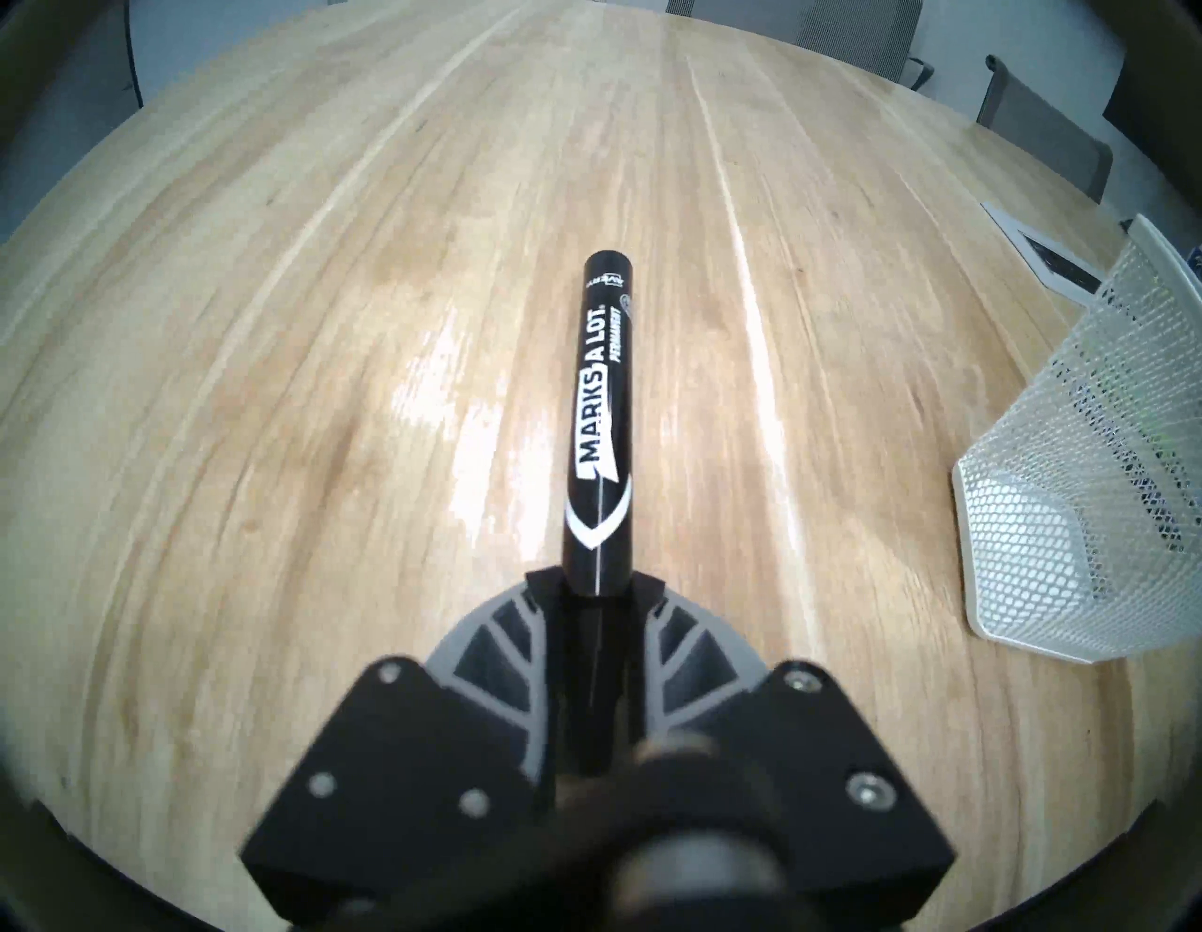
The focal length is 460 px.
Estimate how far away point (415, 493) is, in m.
0.13
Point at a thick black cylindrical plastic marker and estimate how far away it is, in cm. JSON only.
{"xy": [598, 558], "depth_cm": 11.3}
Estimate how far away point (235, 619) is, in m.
0.10
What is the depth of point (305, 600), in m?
0.11
